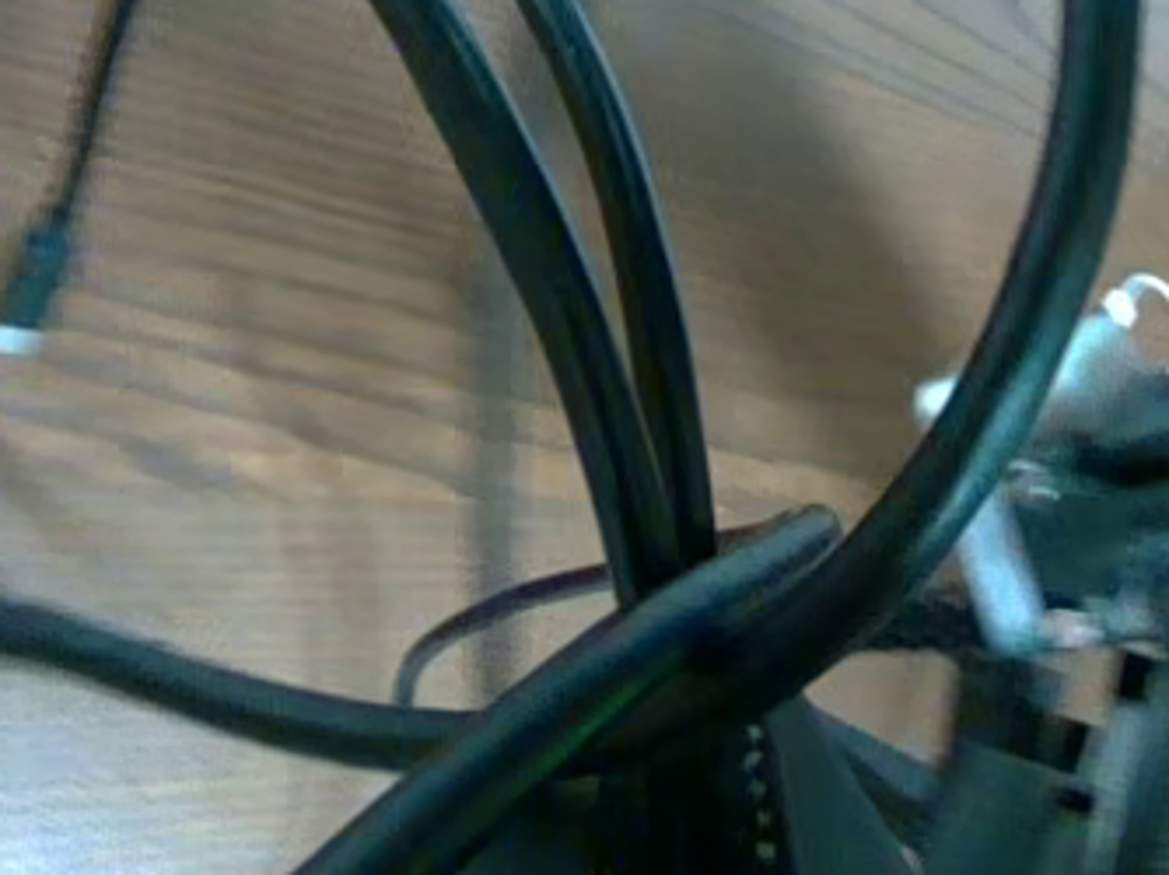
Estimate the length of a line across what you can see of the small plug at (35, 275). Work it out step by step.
Physical size ≈ 3.6 cm
Opposite edges: (1, 351), (59, 224)
Apparent size = √((59 - 1)² + (351 - 224)²) = 140 px
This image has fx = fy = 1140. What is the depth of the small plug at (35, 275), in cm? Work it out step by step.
Distance from the camera = focal length × physical size / apparent size = 1140 × 3.6 / 140 = 29.3 cm
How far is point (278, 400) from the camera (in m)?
0.332
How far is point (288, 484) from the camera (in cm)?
33.0
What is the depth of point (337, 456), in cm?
34.0
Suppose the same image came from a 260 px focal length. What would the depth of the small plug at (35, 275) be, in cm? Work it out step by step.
Distance from the camera = focal length × physical size / apparent size = 260 × 3.6 / 140 = 6.7 cm
